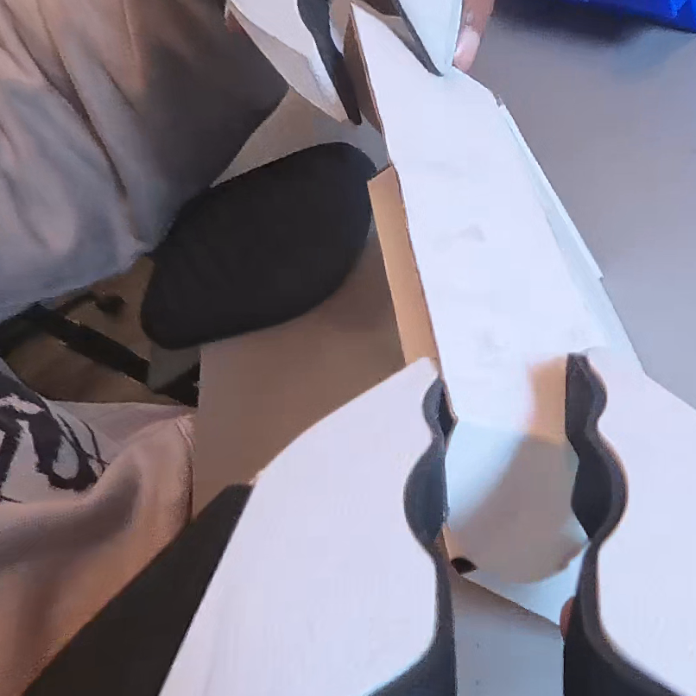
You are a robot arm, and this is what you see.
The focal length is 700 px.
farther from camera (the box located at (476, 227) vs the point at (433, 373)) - the box located at (476, 227)
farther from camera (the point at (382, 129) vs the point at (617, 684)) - the point at (382, 129)
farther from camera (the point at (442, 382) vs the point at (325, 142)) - the point at (325, 142)
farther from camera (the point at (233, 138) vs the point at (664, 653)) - the point at (233, 138)
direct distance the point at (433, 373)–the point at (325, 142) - 16 inches
